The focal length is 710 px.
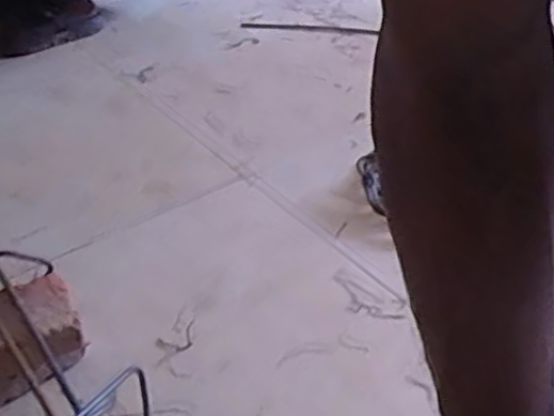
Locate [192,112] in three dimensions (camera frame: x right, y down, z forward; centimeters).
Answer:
(-14.4, -16.3, 121.1)

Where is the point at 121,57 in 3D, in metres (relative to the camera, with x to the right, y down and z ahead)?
(-0.303, -0.293, 1.361)

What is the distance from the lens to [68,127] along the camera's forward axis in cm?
116.1

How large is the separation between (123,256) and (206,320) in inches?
6.21

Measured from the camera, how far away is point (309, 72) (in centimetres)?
137.9

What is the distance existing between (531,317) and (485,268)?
3.7 centimetres

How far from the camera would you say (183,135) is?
116.1 cm

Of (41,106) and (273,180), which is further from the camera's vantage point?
(41,106)

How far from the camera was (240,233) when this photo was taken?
986 mm

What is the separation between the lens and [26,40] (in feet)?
4.417

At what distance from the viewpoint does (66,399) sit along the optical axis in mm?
752

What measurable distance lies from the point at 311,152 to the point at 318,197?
11.5cm

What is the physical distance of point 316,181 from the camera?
1.095 metres

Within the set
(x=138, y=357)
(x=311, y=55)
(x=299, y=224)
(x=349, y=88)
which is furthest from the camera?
(x=311, y=55)

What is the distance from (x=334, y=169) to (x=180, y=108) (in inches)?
11.82

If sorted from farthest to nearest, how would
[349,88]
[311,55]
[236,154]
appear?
[311,55]
[349,88]
[236,154]

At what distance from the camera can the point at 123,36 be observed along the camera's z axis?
4.703 ft

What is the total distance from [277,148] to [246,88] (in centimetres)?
20.4

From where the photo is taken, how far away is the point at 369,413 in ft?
2.520

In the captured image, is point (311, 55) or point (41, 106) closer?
point (41, 106)

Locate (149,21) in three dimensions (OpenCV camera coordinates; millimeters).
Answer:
(-271, -397, 1493)

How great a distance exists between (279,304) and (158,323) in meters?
0.149

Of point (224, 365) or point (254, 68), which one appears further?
point (254, 68)
